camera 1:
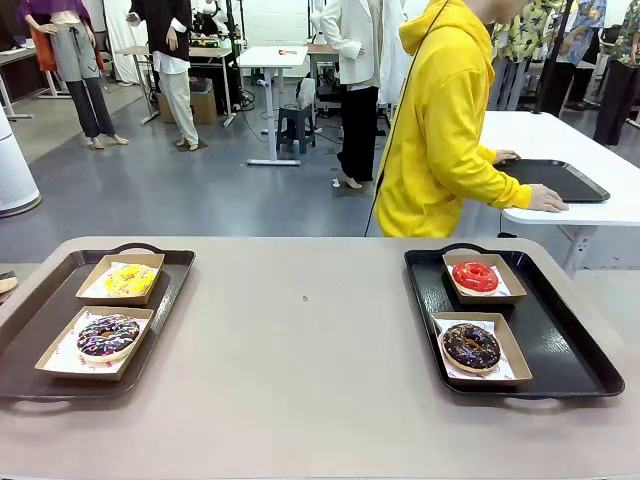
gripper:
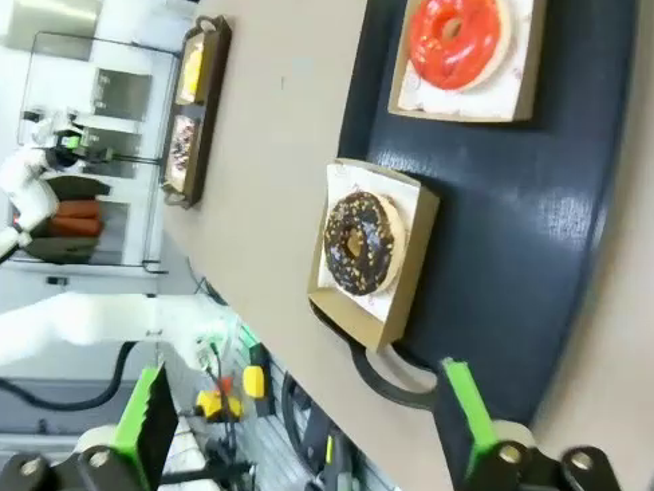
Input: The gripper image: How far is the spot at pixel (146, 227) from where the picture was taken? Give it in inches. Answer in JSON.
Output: {"answer_in": 169.5}
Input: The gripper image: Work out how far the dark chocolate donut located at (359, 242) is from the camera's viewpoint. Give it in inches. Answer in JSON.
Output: {"answer_in": 16.7}
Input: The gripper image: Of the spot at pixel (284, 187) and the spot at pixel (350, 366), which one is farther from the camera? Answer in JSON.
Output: {"answer": "spot at pixel (284, 187)"}
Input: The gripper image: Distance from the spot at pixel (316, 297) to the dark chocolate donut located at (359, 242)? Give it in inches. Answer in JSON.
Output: {"answer_in": 3.7}
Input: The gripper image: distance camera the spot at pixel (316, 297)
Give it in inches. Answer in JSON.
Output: {"answer_in": 19.3}
